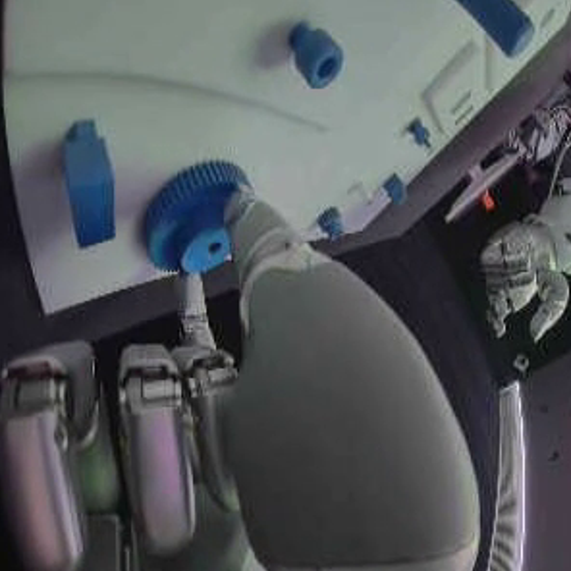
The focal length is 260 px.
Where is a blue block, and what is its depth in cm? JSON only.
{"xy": [89, 180], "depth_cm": 5.5}
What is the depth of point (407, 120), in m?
0.165
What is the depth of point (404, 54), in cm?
9.4
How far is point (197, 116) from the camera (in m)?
0.082
